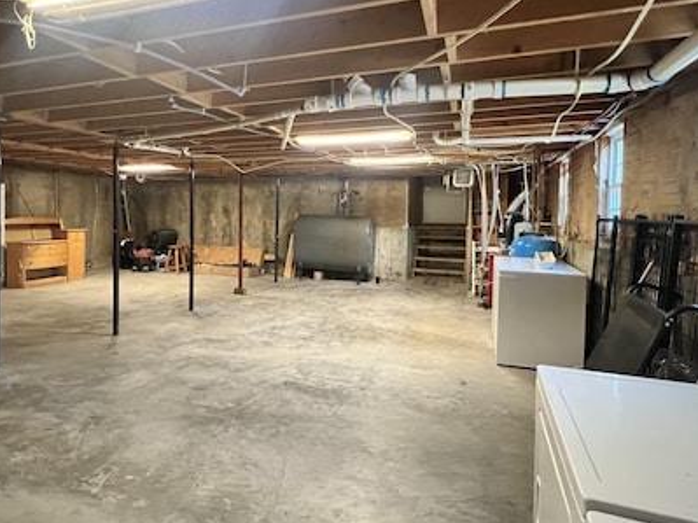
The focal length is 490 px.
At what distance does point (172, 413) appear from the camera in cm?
309

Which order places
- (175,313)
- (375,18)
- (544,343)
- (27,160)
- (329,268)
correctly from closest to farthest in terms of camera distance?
(375,18)
(544,343)
(175,313)
(27,160)
(329,268)

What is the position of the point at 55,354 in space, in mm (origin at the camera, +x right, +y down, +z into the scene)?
(-2650, 824, 4216)

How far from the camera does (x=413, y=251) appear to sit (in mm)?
9907

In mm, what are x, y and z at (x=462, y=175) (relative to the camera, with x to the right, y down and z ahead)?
(1806, -1430, 8097)

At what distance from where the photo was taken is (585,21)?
2.28 metres

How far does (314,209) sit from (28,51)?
800 cm

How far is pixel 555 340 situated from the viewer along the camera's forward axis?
4360 mm

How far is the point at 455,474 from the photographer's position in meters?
2.57

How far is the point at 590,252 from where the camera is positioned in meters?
4.90

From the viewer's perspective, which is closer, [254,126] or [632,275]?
[632,275]

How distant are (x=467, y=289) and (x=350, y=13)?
700 centimetres

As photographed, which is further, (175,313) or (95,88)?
(175,313)

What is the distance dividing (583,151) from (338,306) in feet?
11.5

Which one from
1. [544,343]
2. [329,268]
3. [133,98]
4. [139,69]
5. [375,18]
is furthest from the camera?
[329,268]

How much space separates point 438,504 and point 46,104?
12.3 ft

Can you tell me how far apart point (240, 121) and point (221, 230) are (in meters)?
7.08

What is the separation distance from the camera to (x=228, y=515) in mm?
2100

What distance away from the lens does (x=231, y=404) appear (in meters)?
3.29

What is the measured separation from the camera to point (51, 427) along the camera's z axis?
280 cm

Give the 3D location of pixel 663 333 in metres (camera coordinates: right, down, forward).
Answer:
(1.21, 0.27, 2.08)

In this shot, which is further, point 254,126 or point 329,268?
point 329,268

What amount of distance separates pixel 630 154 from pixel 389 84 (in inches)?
70.7
